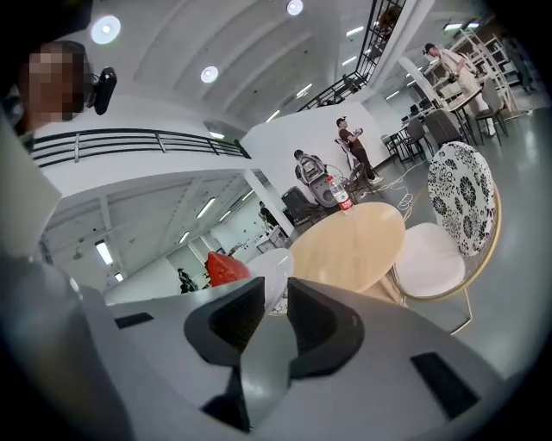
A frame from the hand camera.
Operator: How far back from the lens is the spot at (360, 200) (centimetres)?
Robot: ~226.2 centimetres.
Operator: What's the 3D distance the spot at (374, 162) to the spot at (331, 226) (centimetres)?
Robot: ~366.1 centimetres.
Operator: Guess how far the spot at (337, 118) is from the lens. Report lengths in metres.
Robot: ~2.934 metres.
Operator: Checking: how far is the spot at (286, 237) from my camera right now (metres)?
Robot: ~3.513 metres.
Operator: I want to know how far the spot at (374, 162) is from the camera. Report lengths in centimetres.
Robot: ~291.6 centimetres.
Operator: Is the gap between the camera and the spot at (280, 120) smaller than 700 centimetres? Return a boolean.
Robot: True
